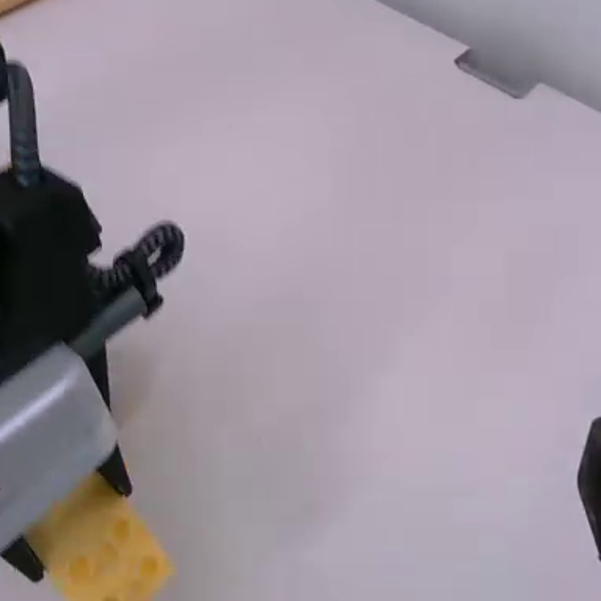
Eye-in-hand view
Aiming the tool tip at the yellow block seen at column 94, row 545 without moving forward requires 2 inches to the left and 4 inches down.
